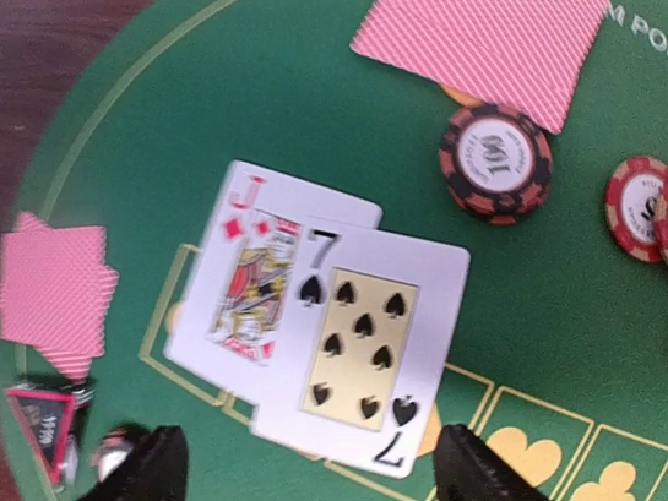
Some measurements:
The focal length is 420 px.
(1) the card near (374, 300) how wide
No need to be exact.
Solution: 6cm
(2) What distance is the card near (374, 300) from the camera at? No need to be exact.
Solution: 15cm
